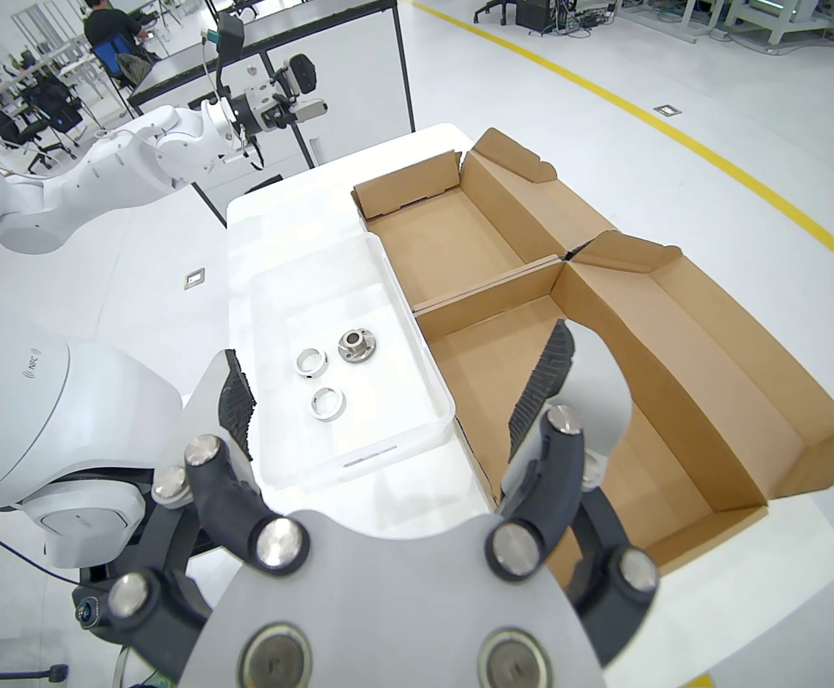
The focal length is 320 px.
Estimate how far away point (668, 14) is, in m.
2.492
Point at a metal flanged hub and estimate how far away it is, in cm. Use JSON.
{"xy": [354, 344], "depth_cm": 44.0}
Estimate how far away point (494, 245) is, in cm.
52.3
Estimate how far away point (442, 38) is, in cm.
308.7
